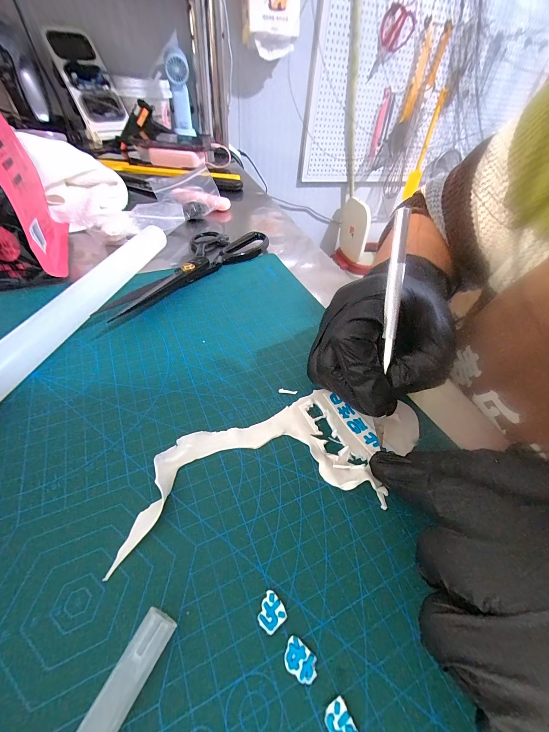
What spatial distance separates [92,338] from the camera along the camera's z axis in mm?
237

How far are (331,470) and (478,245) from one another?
246 millimetres

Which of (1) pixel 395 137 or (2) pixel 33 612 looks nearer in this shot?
(2) pixel 33 612

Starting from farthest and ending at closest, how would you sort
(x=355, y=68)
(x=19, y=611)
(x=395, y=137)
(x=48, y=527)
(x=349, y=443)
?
(x=395, y=137) > (x=355, y=68) > (x=349, y=443) > (x=48, y=527) > (x=19, y=611)

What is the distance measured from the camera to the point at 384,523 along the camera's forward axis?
156 millimetres

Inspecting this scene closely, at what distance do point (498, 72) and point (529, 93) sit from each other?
170mm

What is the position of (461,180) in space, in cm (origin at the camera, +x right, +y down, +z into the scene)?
(17.6, -17.4, 27.8)

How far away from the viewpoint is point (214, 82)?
646 mm

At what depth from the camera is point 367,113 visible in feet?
3.24

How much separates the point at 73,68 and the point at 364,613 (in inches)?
41.76

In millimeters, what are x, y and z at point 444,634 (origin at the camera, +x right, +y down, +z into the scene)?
(55, 88, 97)

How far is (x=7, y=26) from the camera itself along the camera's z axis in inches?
22.04

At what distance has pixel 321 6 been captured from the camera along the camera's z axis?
0.79 meters

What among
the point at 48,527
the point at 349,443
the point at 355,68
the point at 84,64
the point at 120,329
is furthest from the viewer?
the point at 355,68

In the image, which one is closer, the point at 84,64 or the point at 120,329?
the point at 120,329

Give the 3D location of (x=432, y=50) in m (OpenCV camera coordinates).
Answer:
(0.496, -0.995, 0.934)

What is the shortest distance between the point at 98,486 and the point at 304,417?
0.410 ft

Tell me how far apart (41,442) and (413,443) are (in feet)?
0.74

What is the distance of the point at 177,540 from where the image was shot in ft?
0.47

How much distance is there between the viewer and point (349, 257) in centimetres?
120.0

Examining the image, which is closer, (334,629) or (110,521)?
(334,629)

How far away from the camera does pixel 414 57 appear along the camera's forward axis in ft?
3.04

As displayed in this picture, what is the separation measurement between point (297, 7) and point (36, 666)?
1210 mm
